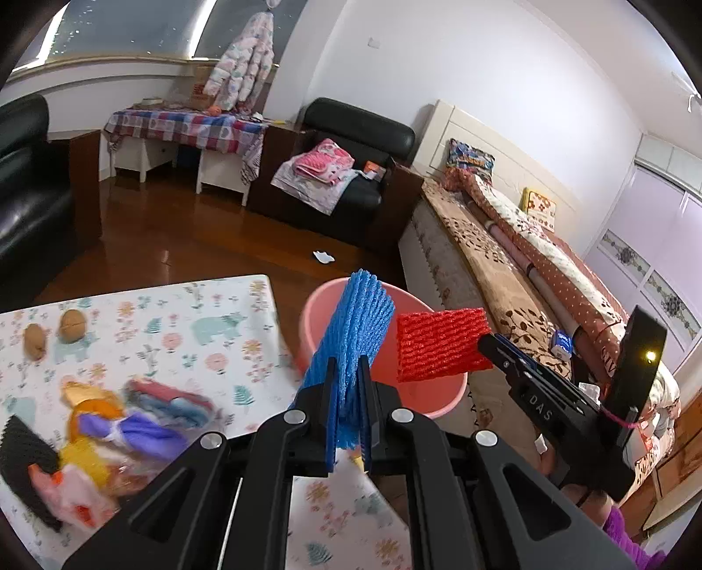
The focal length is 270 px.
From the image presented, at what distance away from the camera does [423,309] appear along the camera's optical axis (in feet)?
1.325

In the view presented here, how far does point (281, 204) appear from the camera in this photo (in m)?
1.463

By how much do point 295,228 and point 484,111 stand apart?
1.734 m

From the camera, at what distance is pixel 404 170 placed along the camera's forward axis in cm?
130.7

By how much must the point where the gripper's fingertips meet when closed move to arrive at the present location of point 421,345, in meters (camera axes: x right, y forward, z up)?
(0.062, 0.092, -0.006)

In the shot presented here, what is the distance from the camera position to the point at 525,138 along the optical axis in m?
1.615

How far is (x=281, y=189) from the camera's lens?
1.358 metres

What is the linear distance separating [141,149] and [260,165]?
38.73 inches

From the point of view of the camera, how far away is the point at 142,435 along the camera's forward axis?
14.1 cm

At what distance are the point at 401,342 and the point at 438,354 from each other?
3.4cm

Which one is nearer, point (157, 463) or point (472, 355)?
point (157, 463)

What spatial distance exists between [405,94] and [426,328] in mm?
2080

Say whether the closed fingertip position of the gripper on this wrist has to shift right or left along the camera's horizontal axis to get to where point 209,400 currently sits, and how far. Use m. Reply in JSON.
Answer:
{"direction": "left", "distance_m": 0.121}

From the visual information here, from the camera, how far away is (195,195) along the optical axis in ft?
4.814

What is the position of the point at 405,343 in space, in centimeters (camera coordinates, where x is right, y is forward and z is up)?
(4.8, 22.6, -3.9)

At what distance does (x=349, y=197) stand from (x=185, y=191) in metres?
1.122

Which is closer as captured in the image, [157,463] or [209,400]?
[157,463]

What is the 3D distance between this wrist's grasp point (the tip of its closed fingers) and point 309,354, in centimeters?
13.6

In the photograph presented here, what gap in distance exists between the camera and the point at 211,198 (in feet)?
4.935

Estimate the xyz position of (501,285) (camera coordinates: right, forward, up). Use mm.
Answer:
(426, 673, 34)

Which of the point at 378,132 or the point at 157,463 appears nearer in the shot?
the point at 157,463

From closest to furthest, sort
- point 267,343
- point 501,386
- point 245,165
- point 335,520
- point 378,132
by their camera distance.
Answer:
1. point 335,520
2. point 267,343
3. point 501,386
4. point 245,165
5. point 378,132

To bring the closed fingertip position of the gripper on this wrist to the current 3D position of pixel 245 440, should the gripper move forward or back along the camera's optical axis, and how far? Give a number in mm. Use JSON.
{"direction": "back", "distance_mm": 62}

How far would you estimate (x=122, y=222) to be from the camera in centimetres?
104.5

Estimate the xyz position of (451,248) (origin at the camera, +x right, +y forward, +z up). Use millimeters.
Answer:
(377, 941, 179)

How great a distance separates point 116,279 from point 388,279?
132.7 cm

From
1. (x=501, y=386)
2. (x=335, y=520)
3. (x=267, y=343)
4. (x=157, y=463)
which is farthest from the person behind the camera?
(x=501, y=386)
